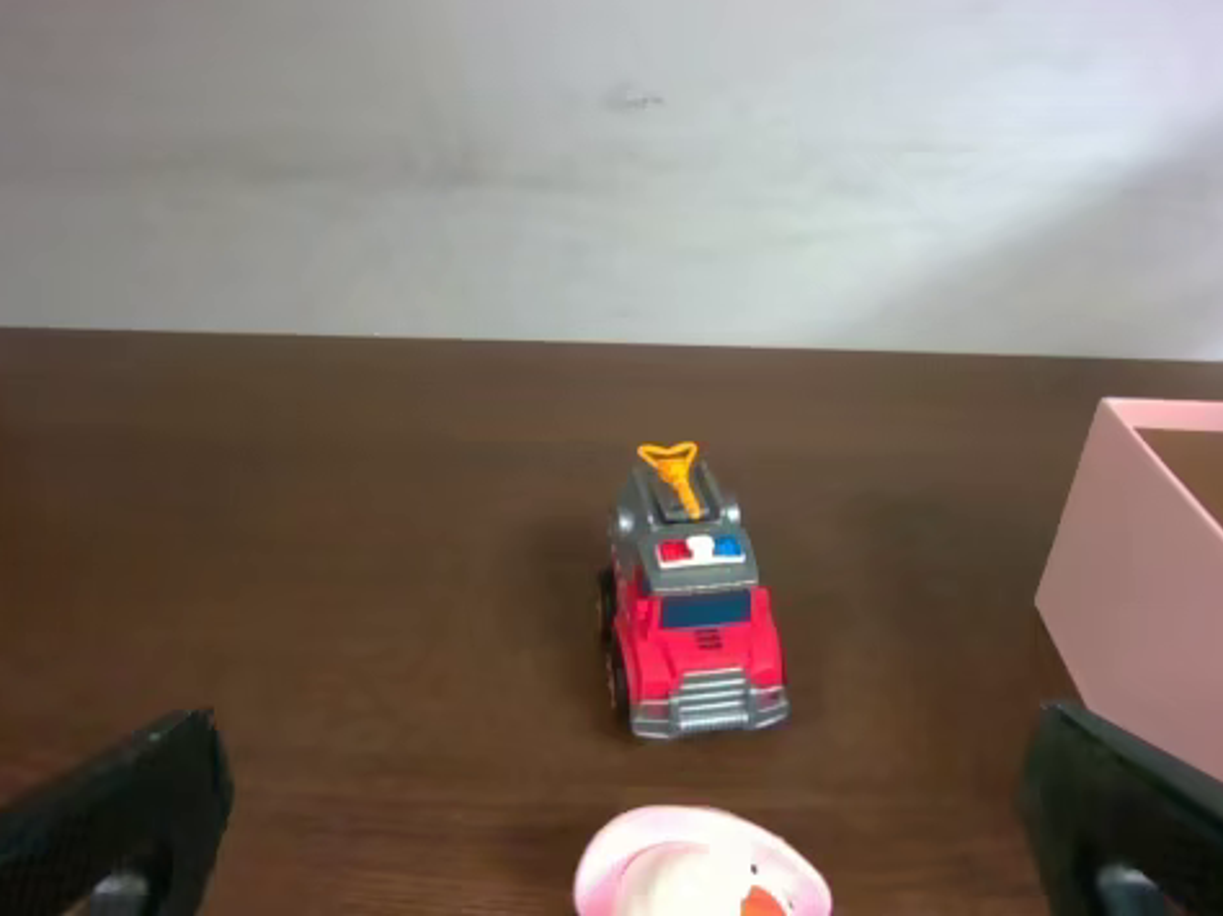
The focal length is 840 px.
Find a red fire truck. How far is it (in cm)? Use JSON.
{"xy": [687, 628], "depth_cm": 29.8}
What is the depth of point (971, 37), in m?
0.51
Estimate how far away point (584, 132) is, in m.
0.56
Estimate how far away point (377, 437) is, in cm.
50.0
